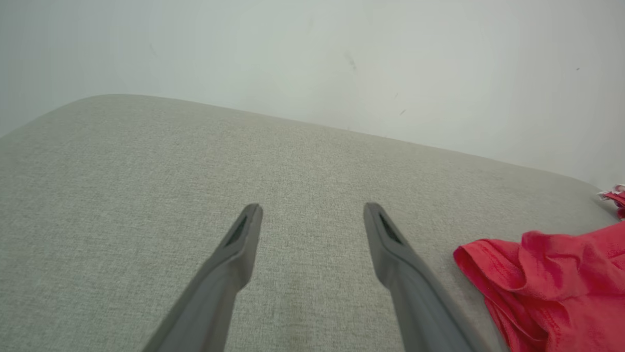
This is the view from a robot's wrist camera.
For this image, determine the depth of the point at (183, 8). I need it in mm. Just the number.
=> 483
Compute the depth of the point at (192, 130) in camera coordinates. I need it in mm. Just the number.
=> 308
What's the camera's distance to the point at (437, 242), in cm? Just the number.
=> 23.3
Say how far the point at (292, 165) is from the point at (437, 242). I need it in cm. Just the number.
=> 16.0
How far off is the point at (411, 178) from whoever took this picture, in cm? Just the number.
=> 31.3
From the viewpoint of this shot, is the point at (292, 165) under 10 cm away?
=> No.
